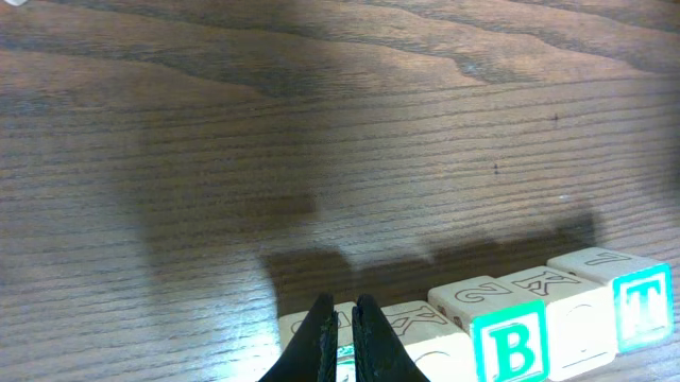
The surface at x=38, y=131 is zero centimetres above the work surface.
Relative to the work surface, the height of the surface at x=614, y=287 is three centimetres.
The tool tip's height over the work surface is four centimetres.
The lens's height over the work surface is thirteen centimetres.
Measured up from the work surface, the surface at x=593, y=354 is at three centimetres.
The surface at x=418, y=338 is three centimetres above the work surface.
